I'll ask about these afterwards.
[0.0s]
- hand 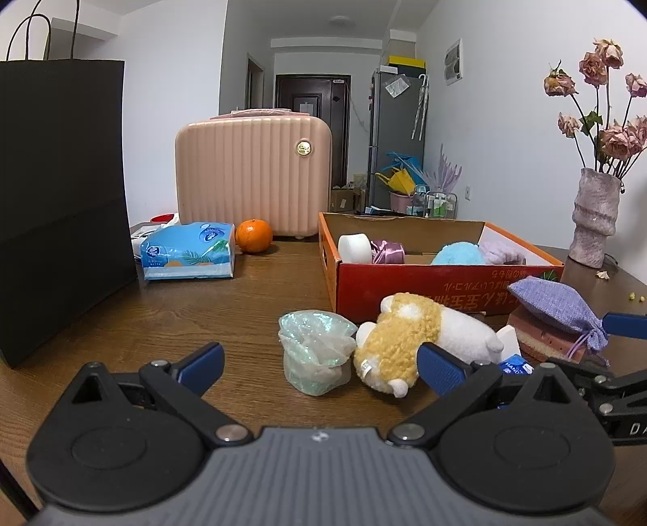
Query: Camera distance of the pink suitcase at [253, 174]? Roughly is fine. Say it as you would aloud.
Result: Fifty-two centimetres.
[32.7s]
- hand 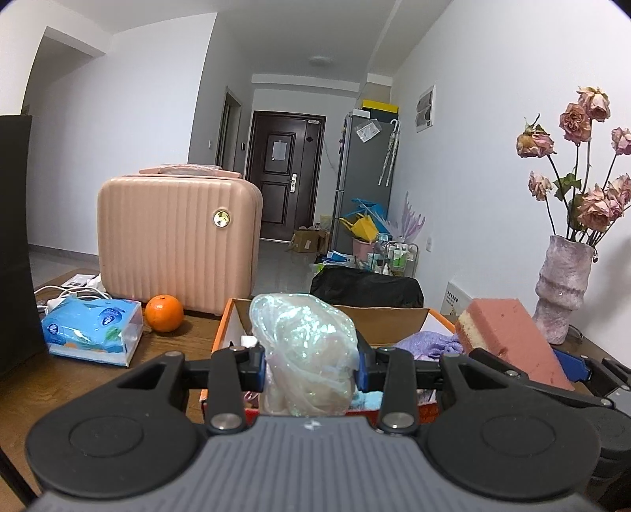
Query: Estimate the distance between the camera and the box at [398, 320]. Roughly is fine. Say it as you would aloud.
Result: Forty-six centimetres.
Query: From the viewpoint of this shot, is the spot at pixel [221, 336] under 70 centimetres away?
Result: Yes.
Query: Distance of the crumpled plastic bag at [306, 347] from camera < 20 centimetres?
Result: Yes.
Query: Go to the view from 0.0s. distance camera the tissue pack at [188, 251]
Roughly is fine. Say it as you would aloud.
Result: Thirty-eight centimetres.
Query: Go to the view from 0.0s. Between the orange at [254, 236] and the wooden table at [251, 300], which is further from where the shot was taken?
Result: The orange.
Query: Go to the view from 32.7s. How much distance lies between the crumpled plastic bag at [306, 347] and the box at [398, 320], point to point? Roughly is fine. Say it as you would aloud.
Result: Thirty-nine centimetres.
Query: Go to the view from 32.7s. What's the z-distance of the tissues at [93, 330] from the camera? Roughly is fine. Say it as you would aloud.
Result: Twenty-nine centimetres.
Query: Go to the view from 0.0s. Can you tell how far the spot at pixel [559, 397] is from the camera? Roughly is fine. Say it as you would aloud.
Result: Seven centimetres.
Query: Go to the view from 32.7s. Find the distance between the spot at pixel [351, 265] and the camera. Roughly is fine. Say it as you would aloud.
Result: Two hundred eighty-two centimetres.
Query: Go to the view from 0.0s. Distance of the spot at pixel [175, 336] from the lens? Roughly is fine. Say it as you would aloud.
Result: Twenty-eight centimetres.
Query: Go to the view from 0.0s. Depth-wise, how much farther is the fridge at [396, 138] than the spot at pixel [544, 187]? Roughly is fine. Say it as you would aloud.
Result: One hundred eighty-two centimetres.
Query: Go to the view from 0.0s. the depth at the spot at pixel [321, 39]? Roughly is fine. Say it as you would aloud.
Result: Three hundred fifty-three centimetres.
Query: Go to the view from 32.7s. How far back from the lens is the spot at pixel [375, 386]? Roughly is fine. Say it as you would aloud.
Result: Ten centimetres.
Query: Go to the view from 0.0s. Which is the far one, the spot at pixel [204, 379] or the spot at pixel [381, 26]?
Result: The spot at pixel [381, 26].
